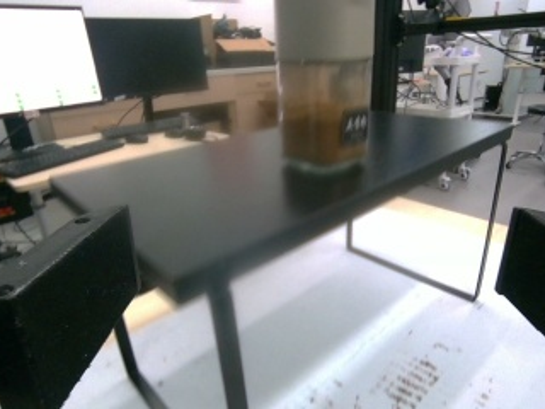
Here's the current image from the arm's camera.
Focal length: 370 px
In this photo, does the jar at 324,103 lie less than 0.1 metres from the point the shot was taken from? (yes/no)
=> No
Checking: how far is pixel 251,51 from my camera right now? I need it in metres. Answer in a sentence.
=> Looking through the camera, pixel 251,51 is about 2.853 metres away.
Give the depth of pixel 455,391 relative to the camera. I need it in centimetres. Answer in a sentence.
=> Measured from the camera, pixel 455,391 is 33.8 centimetres away.
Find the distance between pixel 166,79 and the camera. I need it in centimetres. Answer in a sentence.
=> The camera sees pixel 166,79 at a depth of 166.3 centimetres.
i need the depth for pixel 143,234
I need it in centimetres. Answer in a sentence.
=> The estimated depth of pixel 143,234 from the camera is 19.2 centimetres.
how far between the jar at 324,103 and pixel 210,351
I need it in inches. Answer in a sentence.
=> Taking depth into account, the jar at 324,103 and pixel 210,351 are 11.4 inches apart.
